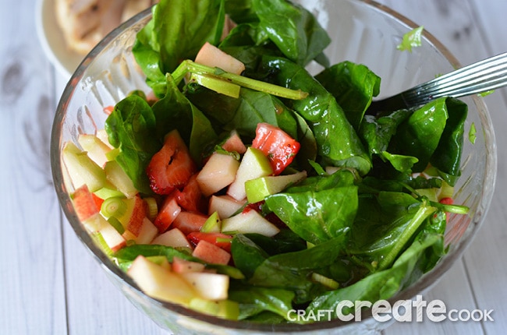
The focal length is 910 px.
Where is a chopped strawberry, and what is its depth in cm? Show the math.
Pixel: (171, 165)
Edges: (161, 193), (180, 136)
Size in pixels = √((180 - 161)² + (193 - 136)²) = 60 px
Physical size ≈ 2.9 cm
Depth = focal length · physical size / size in pixels = 910 · 2.9 / 60 = 44.0 cm
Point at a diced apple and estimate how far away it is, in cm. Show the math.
Pixel: (161, 282)
Edges: (130, 266), (192, 298)
Size in pixels = √((192 - 130)² + (298 - 266)²) = 70 px
Physical size ≈ 2.8 cm
Depth = focal length · physical size / size in pixels = 910 · 2.8 / 70 = 36.4 cm
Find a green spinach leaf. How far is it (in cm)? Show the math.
Pixel: (133, 138)
Edges: (129, 96), (141, 192)
Size in pixels = √((141 - 129)² + (192 - 96)²) = 97 px
Physical size ≈ 4.7 cm
Depth = focal length · physical size / size in pixels = 910 · 4.7 / 97 = 44.1 cm
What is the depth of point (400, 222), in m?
0.413
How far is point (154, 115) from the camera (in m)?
0.448
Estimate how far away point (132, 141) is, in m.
0.431
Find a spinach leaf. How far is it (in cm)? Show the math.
Pixel: (389, 276)
Edges: (306, 312), (442, 241)
Size in pixels = √((442 - 306)² + (312 - 241)²) = 153 px
Physical size ≈ 6.4 cm
Depth = focal length · physical size / size in pixels = 910 · 6.4 / 153 = 38.1 cm
